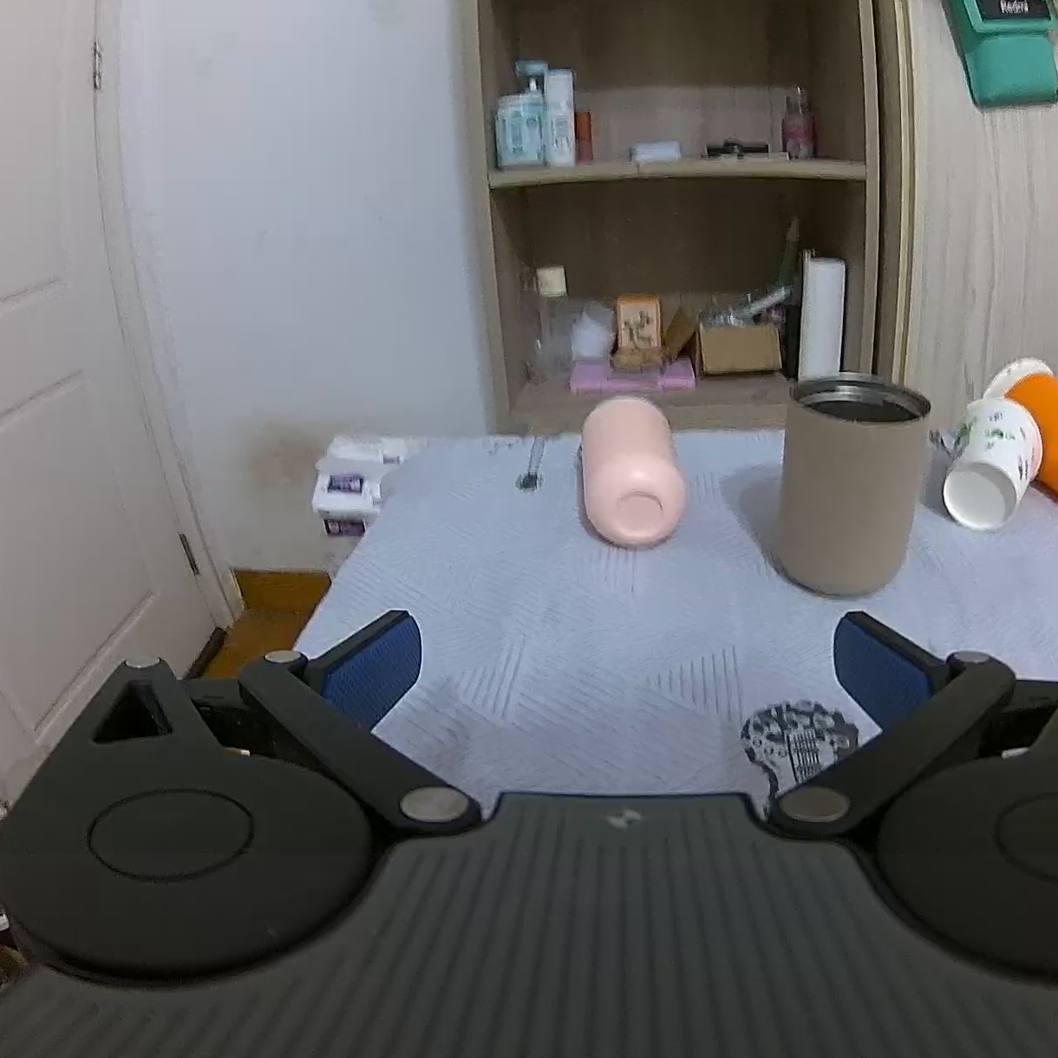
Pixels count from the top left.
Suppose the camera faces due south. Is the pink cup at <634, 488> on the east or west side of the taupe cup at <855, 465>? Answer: east
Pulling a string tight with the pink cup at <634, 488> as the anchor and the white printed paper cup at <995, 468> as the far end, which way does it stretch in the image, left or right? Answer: right
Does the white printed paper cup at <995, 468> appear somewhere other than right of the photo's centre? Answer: no
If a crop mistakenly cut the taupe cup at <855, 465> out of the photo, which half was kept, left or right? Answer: left
